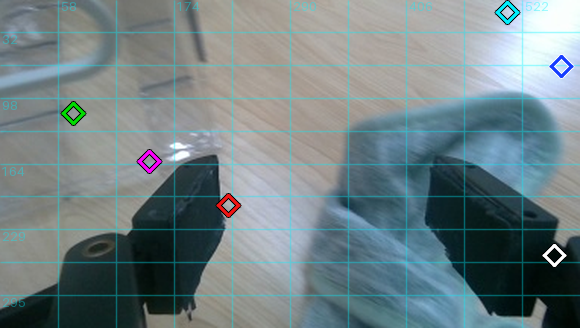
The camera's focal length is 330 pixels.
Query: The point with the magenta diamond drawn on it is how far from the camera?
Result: 8.8 inches
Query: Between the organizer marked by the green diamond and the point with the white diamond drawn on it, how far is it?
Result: 11.2 inches
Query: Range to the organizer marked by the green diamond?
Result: 9.6 inches
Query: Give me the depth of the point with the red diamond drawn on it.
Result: 8.2 inches
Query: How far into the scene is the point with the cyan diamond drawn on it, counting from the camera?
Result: 12.6 inches
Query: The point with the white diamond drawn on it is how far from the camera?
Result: 2.5 inches
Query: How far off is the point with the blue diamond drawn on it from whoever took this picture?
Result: 11.1 inches
